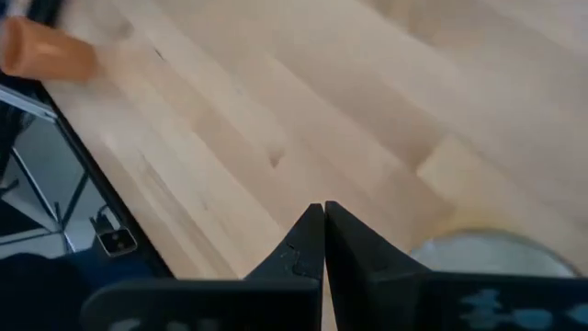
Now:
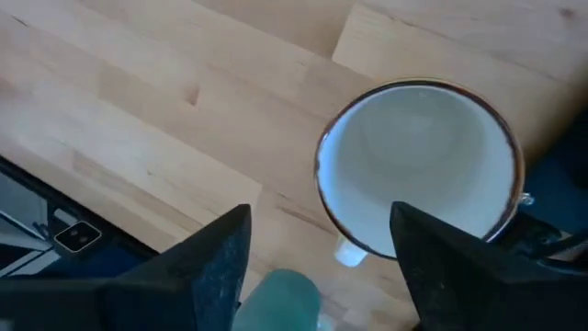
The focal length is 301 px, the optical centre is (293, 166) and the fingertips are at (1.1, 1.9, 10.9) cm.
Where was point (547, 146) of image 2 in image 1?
out of view
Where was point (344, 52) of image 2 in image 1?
[431, 173]
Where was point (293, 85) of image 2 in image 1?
[372, 181]
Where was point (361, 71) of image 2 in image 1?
[441, 193]
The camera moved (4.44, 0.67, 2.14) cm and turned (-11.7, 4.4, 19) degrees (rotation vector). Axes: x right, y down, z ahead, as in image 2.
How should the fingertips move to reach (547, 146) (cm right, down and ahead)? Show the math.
Match in image 1: out of view, so can't triangulate
Depth ≈ 21.3 cm
Right of the camera ≈ 18.2 cm
Down from the camera ≈ -1.4 cm
Offset = (right, down, depth) − fingertips = (18.2, -1.4, 21.3) − (1.1, 1.9, 10.9) = (17.1, -3.3, 10.4) cm
Between the fingers? no
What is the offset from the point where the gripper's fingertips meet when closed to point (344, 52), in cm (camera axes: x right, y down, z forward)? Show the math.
Match in image 1: (431, 173)
Lens distortion: small
Without the rotation = (431, 173) rotated by (11.7, -4.4, -19) degrees = (393, 71)
Shift in x = 393 − 344 = 49 px
Pixels from centre = 393 − 293 = 100 px
Depth = (focal length × move right − pixels from centre × move ahead) ÷ shift = (301 × 4.44 − 100 × 2.14) ÷ 49 = (1336.44 − 214) ÷ 49 = 1122.44 ÷ 49 = 22.9 cm
Right of the camera = (x − centre x) × depth ÷ focal length = (344 − 293) × 22.9 ÷ 301 = 3.9 cm
Down from the camera = (y − centre y) × depth ÷ focal length = (52 − 166) × 22.9 ÷ 301 = -8.7 cm
Offset = (right, down, depth) − fingertips = (3.9, -8.7, 22.9) − (1.1, 1.9, 10.9) = (2.8, -10.6, 12.0) cm
Between the fingers? no
